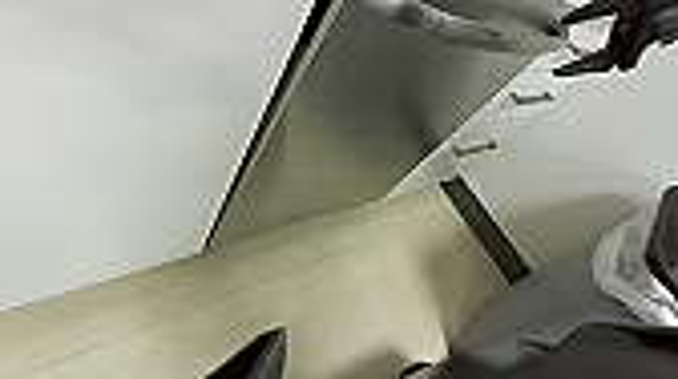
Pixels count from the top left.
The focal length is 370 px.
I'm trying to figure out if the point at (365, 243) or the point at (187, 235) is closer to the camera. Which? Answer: The point at (187, 235)
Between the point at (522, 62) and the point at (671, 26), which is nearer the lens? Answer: The point at (671, 26)
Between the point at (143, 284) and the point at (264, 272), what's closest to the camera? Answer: The point at (143, 284)
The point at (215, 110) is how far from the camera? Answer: 18.8 inches
